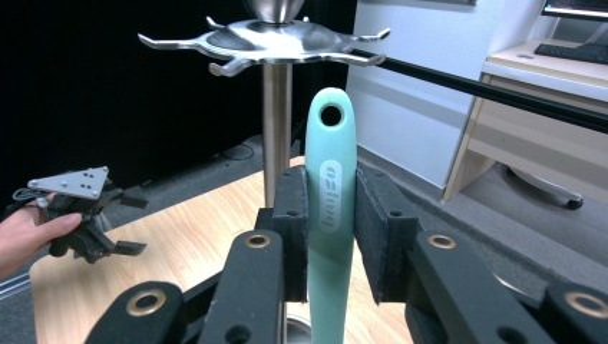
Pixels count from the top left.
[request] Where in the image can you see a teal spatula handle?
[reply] (330,208)
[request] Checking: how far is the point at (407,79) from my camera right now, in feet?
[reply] 5.1 feet
